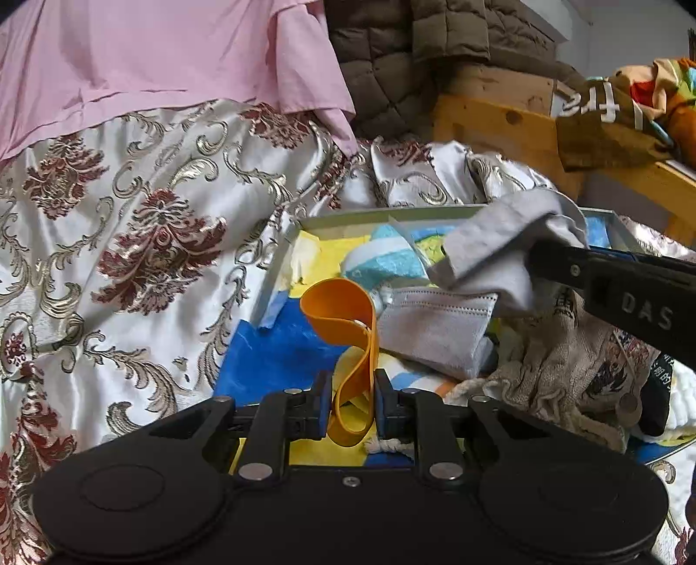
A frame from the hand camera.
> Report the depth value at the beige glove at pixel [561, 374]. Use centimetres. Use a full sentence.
The distance from the camera to the beige glove at pixel [561, 374] is 11.9 cm.
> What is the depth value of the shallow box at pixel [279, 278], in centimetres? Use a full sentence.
The distance from the camera to the shallow box at pixel [279, 278] is 27.4 cm.
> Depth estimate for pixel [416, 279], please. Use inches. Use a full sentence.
Along the camera's viewing axis, pixel [416, 279] is 8.9 in out.
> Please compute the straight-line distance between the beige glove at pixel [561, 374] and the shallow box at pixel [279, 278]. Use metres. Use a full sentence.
The real-world distance between the beige glove at pixel [561, 374] and the shallow box at pixel [279, 278] is approximately 0.225 m.
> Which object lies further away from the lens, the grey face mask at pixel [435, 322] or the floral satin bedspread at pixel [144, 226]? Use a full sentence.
In this photo, of the grey face mask at pixel [435, 322] and the floral satin bedspread at pixel [144, 226], the more distant one is the floral satin bedspread.
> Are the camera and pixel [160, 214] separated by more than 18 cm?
Yes.
